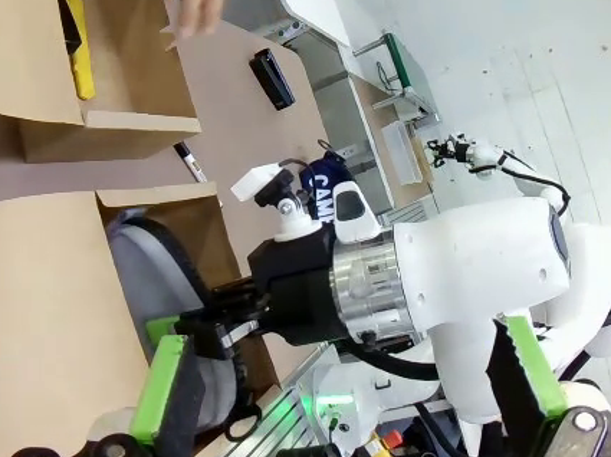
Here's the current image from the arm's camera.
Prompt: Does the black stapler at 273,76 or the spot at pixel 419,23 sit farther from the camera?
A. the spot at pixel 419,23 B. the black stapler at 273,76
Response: A

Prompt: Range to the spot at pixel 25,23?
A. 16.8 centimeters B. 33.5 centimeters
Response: B

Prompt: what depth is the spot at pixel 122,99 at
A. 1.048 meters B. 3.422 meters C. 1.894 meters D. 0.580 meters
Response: D

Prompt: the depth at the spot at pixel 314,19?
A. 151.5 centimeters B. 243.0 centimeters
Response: A

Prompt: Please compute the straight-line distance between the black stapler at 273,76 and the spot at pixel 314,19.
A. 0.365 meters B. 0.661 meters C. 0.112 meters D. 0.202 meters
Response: B

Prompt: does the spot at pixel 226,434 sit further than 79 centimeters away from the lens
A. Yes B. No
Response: B

